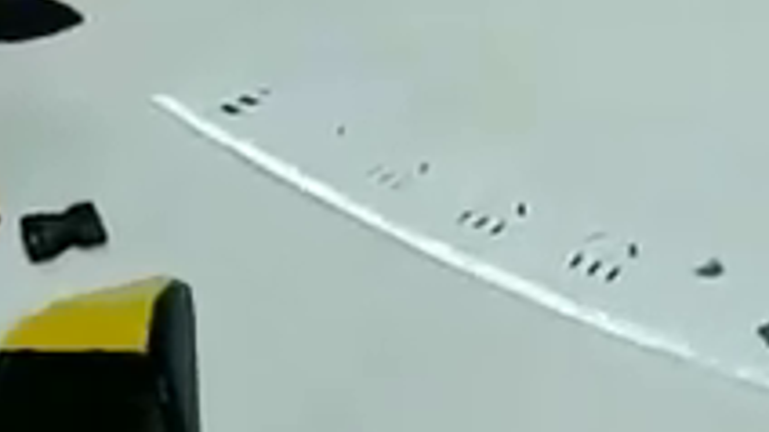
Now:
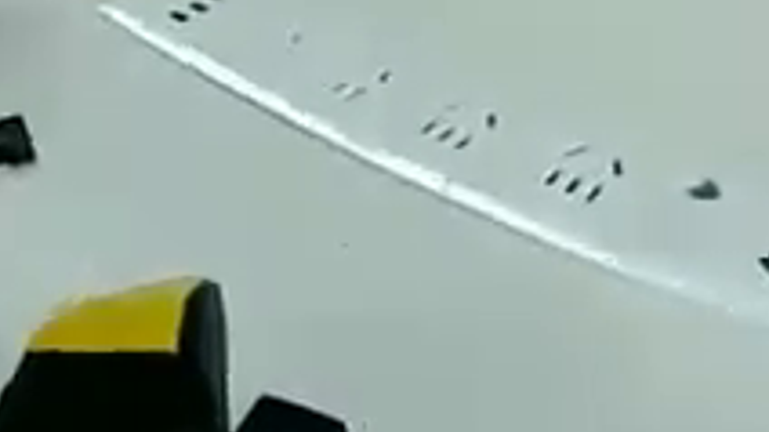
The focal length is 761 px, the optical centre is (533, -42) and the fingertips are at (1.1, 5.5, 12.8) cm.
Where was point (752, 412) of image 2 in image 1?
out of view
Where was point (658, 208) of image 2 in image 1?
[670, 286]
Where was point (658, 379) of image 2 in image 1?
out of view
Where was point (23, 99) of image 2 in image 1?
[90, 183]
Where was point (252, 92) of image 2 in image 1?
[297, 179]
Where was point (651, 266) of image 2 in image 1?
[668, 339]
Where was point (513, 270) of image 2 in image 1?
[546, 345]
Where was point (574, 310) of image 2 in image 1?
[602, 381]
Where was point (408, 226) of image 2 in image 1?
[449, 306]
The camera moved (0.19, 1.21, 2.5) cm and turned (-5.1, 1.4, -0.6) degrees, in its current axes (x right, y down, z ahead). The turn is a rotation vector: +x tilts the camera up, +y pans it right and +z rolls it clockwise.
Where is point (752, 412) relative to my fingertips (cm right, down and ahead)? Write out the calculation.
Same point in image 1: out of view, so can't triangulate
Depth ≈ 13.4 cm
Right of the camera ≈ 4.6 cm
Down from the camera ≈ 9.5 cm
Offset = (right, down, depth) - fingertips = (4.6, 9.5, 13.4) - (1.1, 5.5, 12.8) = (3.5, 4.0, 0.6) cm
Would closing now pinch that exact spot? no
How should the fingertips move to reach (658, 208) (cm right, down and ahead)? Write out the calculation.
Same point in image 1: (670, 286)
Lens distortion: too large to triangulate
Depth ≈ 19.8 cm
Right of the camera ≈ 3.4 cm
Down from the camera ≈ 6.8 cm
Offset = (right, down, depth) - fingertips = (3.4, 6.8, 19.8) - (1.1, 5.5, 12.8) = (2.3, 1.3, 7.0) cm
Would closing now pinch that exact spot? no
